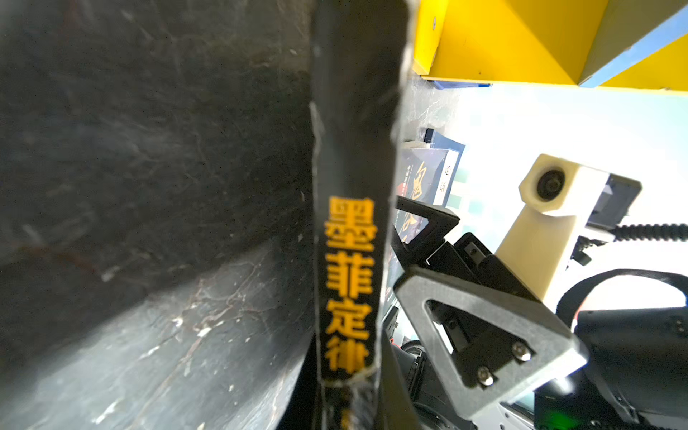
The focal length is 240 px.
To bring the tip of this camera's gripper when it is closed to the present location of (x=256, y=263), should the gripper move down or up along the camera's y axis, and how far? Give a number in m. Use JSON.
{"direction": "up", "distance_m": 0.024}

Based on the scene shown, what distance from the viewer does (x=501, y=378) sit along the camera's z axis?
0.413 ft

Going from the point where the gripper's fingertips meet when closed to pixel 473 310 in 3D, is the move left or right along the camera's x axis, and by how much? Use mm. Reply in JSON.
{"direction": "right", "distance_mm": 65}

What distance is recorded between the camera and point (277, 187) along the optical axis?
0.121 meters

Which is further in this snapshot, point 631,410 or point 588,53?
point 588,53

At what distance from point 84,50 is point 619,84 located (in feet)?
0.982

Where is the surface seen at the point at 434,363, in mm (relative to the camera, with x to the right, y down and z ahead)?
(49, 80, 133)

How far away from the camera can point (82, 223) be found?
0.064 metres

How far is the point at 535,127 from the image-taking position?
0.471 metres

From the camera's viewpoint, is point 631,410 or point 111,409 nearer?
point 111,409

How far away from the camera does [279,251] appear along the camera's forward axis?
0.443ft

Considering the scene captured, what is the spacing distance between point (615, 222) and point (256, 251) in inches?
7.84

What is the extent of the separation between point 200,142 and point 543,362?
178 millimetres

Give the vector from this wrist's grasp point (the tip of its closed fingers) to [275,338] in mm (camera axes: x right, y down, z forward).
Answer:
(-46, 29, 60)

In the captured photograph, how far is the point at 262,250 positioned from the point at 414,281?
0.079m

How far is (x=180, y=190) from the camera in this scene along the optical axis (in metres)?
0.082

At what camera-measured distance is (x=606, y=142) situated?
425 millimetres

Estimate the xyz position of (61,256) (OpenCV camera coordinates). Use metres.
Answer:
(-0.074, 0.012, 0.062)

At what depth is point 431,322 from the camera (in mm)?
128

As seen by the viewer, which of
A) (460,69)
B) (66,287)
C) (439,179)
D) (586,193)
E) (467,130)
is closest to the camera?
(66,287)

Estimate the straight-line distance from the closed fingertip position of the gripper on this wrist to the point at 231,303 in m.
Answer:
0.060

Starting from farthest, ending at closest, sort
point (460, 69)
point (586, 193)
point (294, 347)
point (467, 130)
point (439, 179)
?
point (467, 130) > point (439, 179) > point (460, 69) > point (294, 347) > point (586, 193)

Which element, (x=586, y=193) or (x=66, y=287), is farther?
(x=586, y=193)

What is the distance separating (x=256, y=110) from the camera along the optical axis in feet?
0.325

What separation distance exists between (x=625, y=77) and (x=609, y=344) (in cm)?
18.0

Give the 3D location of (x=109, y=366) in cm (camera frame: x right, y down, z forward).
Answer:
(-7.7, 4.8, 7.8)
